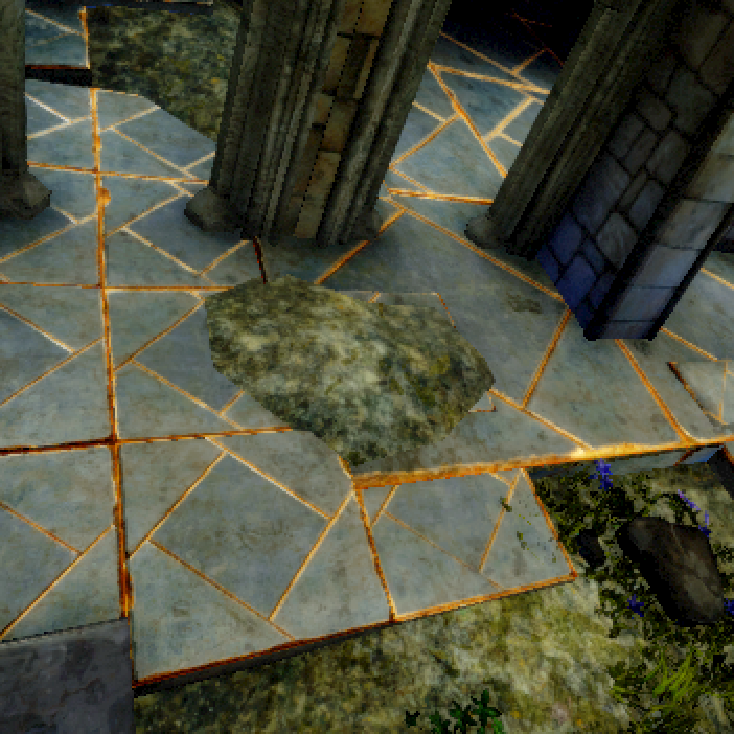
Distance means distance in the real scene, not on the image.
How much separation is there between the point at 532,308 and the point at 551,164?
113 cm

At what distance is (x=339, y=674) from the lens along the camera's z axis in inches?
119

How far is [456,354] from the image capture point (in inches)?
172

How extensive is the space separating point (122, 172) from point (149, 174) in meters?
0.17

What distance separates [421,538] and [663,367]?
9.09 ft

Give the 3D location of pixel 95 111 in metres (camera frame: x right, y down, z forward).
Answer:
(-1.98, -1.90, 5.06)

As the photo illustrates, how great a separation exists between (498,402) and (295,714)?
213 centimetres

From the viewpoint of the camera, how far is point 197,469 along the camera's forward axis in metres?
3.35

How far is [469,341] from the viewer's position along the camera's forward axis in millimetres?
4579

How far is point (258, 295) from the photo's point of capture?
4.24 m

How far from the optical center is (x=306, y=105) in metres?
3.89

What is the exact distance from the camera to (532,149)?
485 centimetres

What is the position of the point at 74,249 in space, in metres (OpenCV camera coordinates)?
(-1.69, -0.71, 4.11)

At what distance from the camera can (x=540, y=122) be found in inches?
185

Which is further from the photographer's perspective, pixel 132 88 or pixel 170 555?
pixel 132 88

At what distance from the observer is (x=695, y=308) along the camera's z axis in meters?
5.87

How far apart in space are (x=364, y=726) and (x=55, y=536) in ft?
4.92

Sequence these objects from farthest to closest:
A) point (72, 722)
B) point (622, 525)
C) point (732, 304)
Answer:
point (732, 304), point (622, 525), point (72, 722)

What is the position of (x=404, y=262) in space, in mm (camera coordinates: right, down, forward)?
(301, -797, 4962)

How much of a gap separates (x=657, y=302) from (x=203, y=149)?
12.2 ft

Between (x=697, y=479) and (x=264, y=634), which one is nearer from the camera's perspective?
(x=264, y=634)

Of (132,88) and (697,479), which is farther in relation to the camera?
(132,88)

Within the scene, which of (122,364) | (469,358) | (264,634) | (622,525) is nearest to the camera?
(264,634)
